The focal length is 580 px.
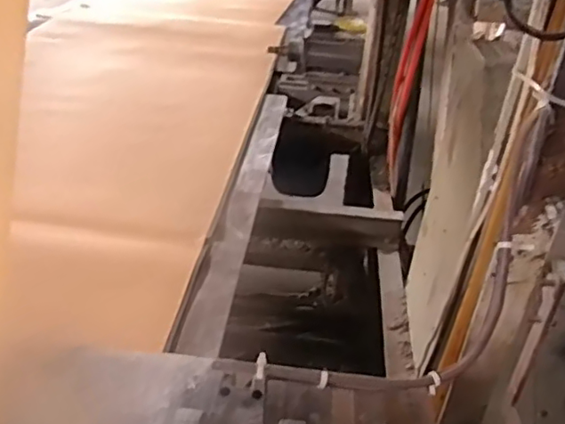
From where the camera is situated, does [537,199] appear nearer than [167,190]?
Yes

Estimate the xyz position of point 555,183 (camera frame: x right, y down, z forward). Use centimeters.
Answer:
(22.3, -2.1, 48.2)

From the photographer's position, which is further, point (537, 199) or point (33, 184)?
point (33, 184)

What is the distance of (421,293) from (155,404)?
72.6 cm

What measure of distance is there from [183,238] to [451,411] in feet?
2.29

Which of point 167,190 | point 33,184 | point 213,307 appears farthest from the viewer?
point 167,190

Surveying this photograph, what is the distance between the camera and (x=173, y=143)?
1564 millimetres

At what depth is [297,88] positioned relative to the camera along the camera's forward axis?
2.13 m

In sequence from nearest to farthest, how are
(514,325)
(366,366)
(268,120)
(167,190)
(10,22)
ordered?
(10,22), (514,325), (167,190), (366,366), (268,120)

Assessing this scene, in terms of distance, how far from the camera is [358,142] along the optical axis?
186.2 centimetres

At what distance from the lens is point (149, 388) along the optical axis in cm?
44.8

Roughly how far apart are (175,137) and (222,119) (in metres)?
0.23

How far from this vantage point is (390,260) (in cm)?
131.4

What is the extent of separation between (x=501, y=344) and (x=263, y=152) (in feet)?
3.62

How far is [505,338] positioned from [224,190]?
35.86 inches

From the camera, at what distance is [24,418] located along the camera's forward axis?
424mm

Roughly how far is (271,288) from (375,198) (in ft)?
2.43

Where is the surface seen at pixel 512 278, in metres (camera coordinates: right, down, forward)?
(0.208, 0.061, 0.522)

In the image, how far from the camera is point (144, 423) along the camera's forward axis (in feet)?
1.39

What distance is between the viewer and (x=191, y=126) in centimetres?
167.7

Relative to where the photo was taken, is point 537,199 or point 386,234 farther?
point 386,234

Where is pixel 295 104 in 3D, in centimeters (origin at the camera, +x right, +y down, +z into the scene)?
(4.4, -35.3, 203.4)

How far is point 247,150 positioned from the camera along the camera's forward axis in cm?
158.9
